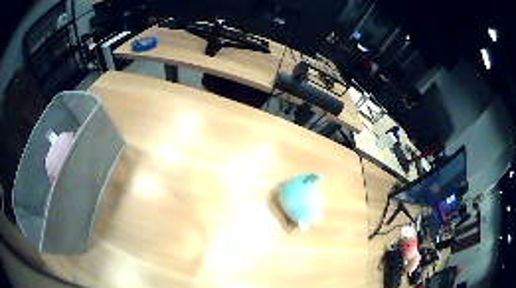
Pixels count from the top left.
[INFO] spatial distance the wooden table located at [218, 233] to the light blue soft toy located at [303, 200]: 21 centimeters
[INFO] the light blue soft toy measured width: 10 centimeters
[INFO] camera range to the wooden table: 31 centimeters
